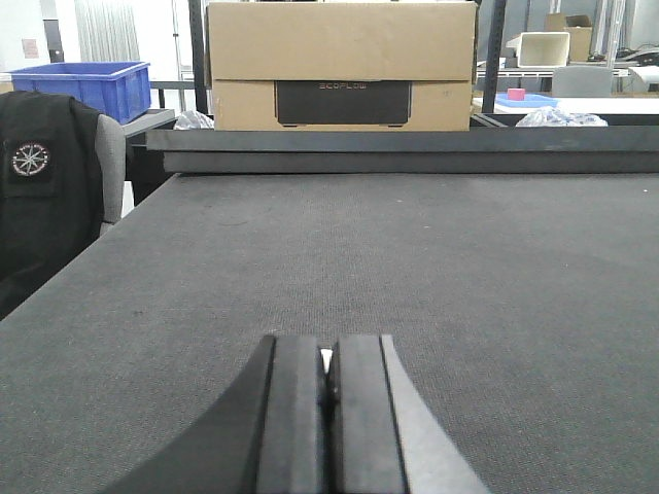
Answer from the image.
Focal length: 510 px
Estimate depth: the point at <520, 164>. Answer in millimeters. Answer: I'd estimate 909 mm.
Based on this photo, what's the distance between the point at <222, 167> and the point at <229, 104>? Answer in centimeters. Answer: Around 11.2 cm, point to point.
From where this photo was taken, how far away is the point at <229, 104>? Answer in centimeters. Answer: Around 90.6 cm.
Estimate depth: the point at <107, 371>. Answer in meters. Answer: 0.384 m.
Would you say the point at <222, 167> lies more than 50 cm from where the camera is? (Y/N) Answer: Y
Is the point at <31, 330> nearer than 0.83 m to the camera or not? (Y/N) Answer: Y
